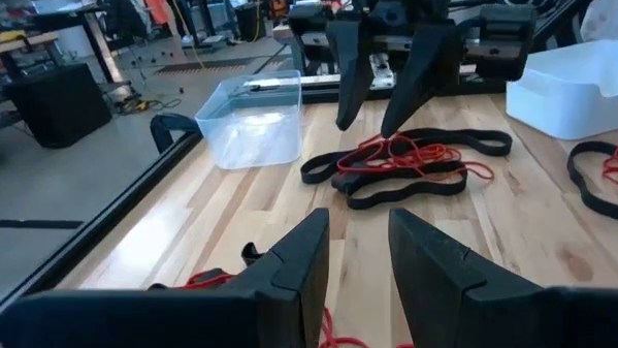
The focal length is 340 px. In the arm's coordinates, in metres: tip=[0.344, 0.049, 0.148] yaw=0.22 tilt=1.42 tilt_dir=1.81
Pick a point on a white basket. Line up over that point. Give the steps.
White basket: pixel (583, 95)
Spot straight below the gripper: below the picture
Error right in the picture ~ 0.280 m
Error up in the picture ~ 0.301 m
Picture right, in the arm's axes = (cos(yaw), sin(yaw)) = (cos(0.22), sin(0.22)) = (0.976, 0.218)
Picture up, in the arm's axes = (-sin(yaw), cos(yaw)) = (-0.218, 0.976)
Move = error right * picture right + error up * picture up = 0.280 * (0.976, 0.218) + 0.301 * (-0.218, 0.976) = (0.208, 0.355) m
Target = tip + move = (0.344, 0.049) + (0.208, 0.355) = (0.552, 0.404) m
Length of the move = sqrt(0.208**2 + 0.355**2) = 0.411 m
Lined up before moving (within 0.02 m)? 0.411 >= 0.02, so no
